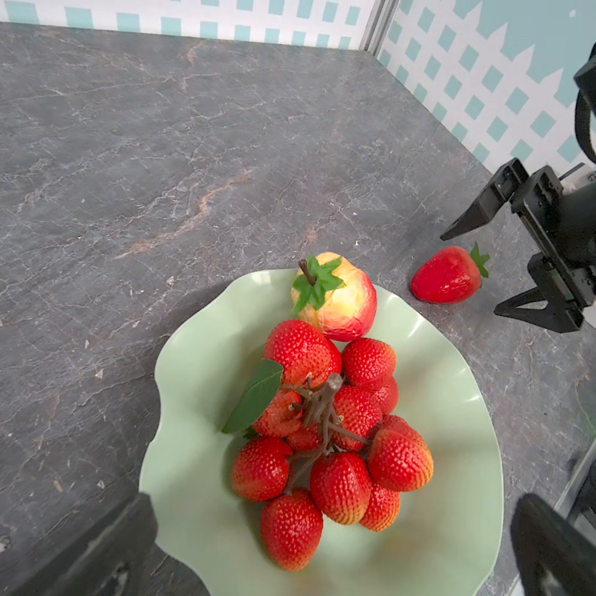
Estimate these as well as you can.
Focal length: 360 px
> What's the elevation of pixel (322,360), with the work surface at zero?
approximately 8.6cm
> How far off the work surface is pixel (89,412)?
approximately 0.0cm
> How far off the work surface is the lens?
approximately 26.4cm
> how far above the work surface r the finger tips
approximately 16.4cm
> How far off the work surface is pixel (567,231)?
approximately 14.7cm
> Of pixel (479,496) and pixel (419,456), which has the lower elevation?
pixel (479,496)
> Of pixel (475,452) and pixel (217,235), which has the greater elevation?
pixel (475,452)
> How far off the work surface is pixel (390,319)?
approximately 5.1cm
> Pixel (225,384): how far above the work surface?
approximately 3.3cm
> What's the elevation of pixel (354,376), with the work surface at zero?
approximately 5.8cm
